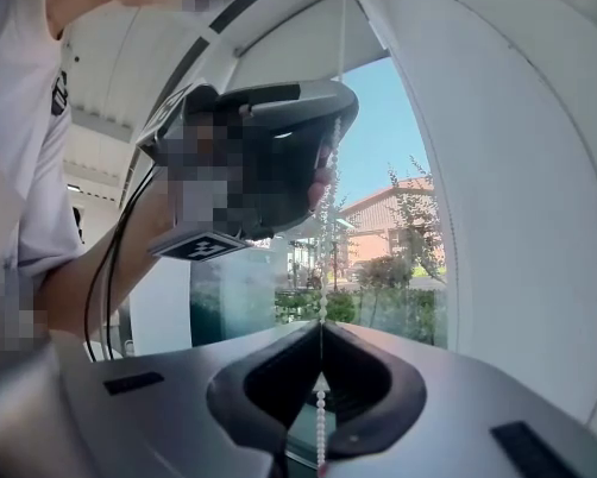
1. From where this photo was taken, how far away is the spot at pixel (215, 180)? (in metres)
0.114 m
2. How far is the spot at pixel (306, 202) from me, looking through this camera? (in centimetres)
14.7 cm
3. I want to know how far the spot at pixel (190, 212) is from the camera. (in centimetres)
11.2 cm
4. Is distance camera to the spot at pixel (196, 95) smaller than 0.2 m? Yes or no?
Yes
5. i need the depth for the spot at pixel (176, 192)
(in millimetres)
112 mm
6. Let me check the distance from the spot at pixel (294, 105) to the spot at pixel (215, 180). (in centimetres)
7.0 cm
